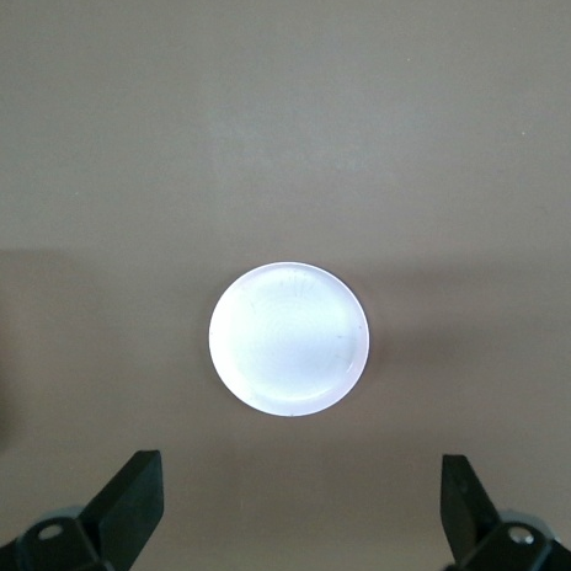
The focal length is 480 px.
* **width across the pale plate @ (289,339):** 0.187 m.
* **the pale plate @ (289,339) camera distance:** 0.569 m.
